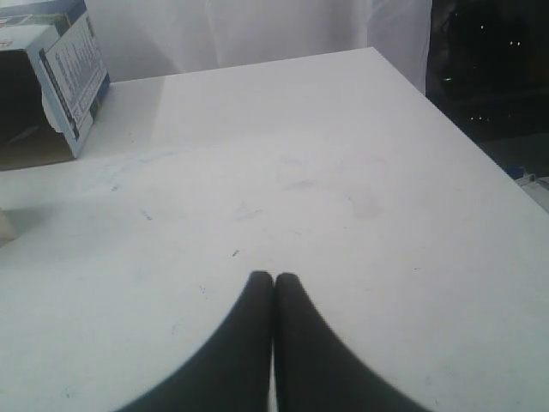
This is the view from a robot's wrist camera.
- So how far away from us is the surface at [60, 96] in this picture? Reply in plain English.
- Seen from the camera, the surface at [60, 96] lies at a depth of 46.6 centimetres.
- how far away is the box from the camera in this shot
Reply in plain English.
- The box has a depth from the camera of 44.3 centimetres.
- What's the distance to the surface at [326, 305] from the camera position? Reply in plain English.
- From where the picture was taken, the surface at [326, 305] is about 29.2 centimetres away.
